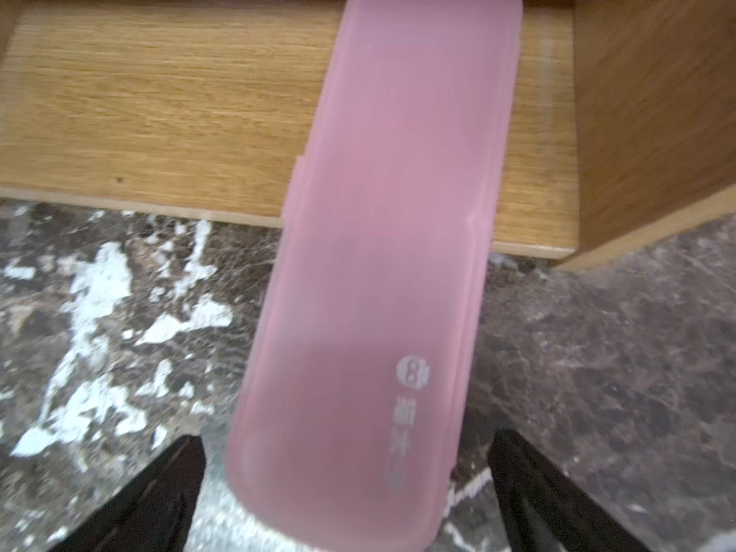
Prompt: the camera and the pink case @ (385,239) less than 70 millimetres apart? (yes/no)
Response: No.

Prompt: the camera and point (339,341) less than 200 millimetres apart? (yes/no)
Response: Yes.

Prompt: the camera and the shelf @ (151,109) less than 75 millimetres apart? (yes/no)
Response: No.

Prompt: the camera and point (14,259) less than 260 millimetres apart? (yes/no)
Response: Yes.

